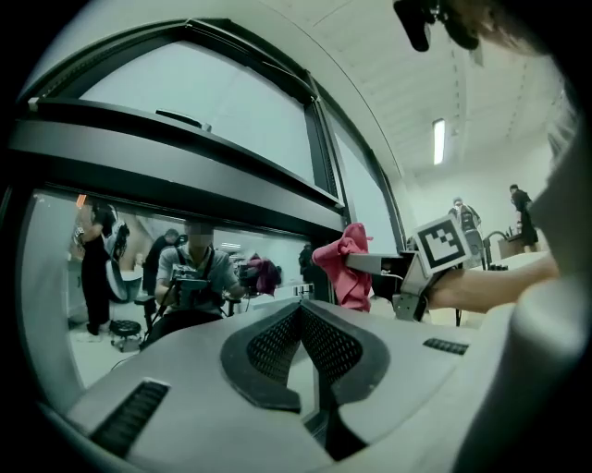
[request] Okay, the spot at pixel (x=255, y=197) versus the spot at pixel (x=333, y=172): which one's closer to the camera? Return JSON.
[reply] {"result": "spot at pixel (x=255, y=197)"}
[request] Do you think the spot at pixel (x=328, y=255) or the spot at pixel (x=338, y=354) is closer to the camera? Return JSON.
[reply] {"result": "spot at pixel (x=338, y=354)"}
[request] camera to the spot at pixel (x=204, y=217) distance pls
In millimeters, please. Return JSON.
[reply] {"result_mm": 246}
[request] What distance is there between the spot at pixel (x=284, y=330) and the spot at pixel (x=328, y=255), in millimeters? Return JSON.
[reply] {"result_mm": 177}
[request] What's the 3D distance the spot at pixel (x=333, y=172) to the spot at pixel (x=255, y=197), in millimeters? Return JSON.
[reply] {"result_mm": 355}
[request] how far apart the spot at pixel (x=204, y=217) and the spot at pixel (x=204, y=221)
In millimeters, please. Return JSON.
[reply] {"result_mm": 19}
